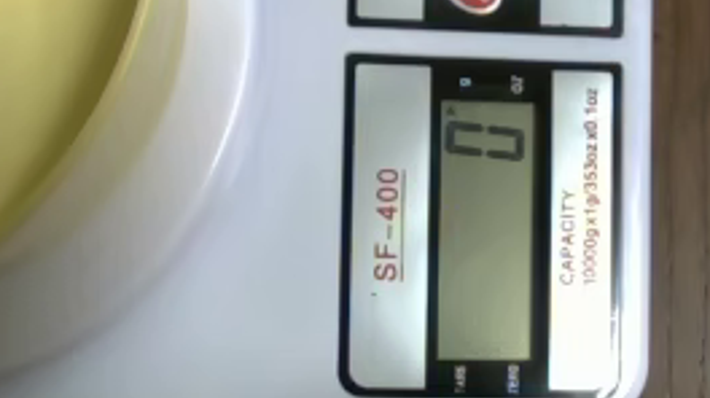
Using clock directions with 12 straight ahead, is the display located at column 485, row 127 nearer 9 o'clock or 3 o'clock for someone behind the camera facing the same way?
=> 3 o'clock
Drag the display located at column 485, row 127 horizontally toward the nearest side edge of the frame. Which of its sides is at the back, left or right?
=> Left
